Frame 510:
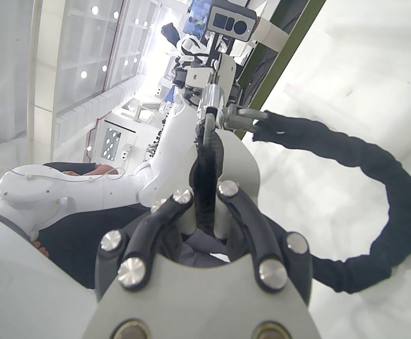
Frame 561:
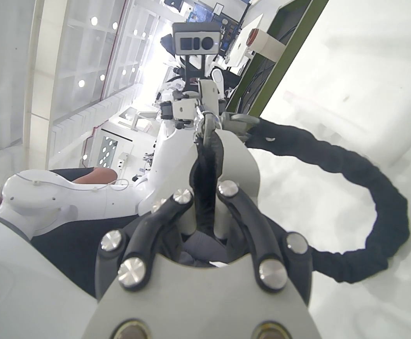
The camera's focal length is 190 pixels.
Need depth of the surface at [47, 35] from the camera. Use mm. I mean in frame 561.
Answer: 3707 mm
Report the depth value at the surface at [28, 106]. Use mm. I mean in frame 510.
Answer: 4315 mm
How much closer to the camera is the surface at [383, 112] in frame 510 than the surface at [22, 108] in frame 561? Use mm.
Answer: 4126 mm
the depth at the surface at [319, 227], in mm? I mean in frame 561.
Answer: 289 mm
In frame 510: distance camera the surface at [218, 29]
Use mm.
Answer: 232 mm
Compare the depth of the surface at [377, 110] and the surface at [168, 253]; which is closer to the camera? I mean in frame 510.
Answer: The surface at [168, 253]
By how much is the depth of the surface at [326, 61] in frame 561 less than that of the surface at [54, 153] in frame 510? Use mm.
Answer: 5013 mm
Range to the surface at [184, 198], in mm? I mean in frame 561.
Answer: 89 mm
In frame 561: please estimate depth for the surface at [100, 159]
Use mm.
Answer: 6769 mm
